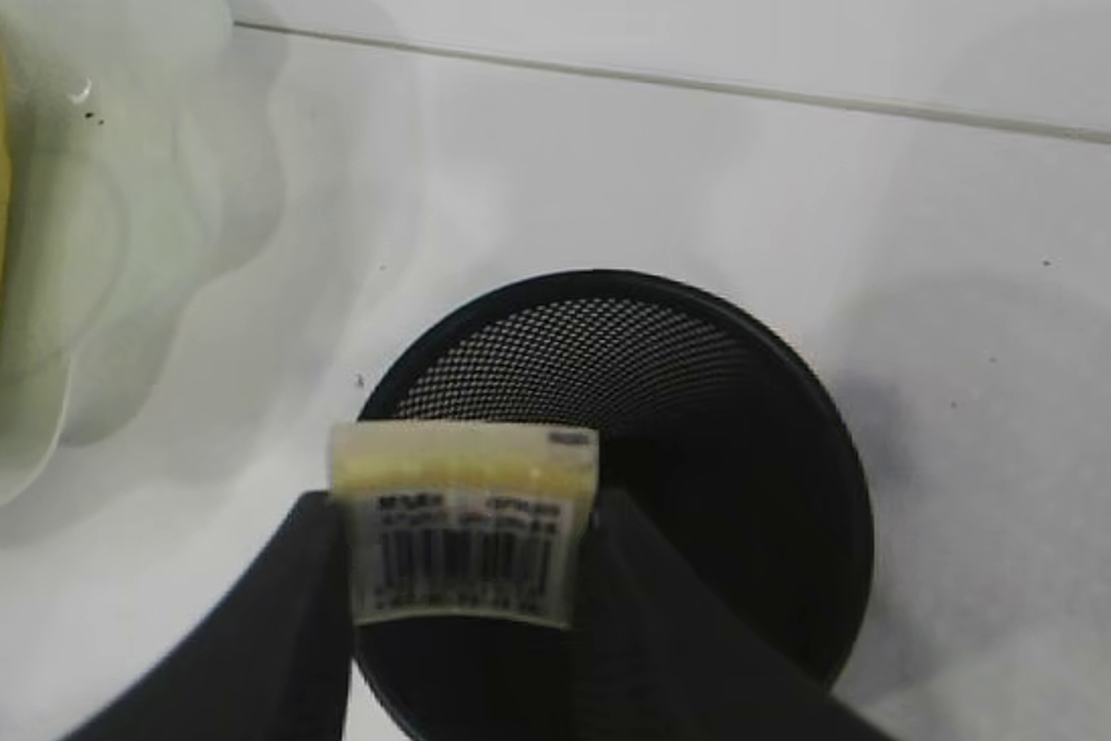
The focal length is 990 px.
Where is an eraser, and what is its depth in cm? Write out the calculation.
Pixel: (464, 525)
Opposite edges: (462, 615), (464, 421)
Apparent size = √((464 - 462)² + (615 - 421)²) = 194 px
Physical size ≈ 2.4 cm
Distance from the camera = focal length × physical size / apparent size = 990 × 2.4 / 194 = 12.2 cm
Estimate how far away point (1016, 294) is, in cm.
25.2
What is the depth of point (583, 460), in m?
0.117
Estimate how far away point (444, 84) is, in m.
0.325
